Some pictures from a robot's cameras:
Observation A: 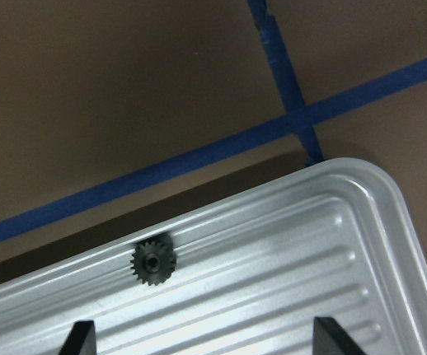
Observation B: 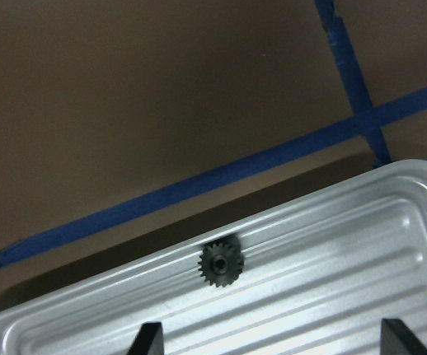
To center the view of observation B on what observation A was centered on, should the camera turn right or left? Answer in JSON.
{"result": "right"}

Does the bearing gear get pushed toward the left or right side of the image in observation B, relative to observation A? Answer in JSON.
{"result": "right"}

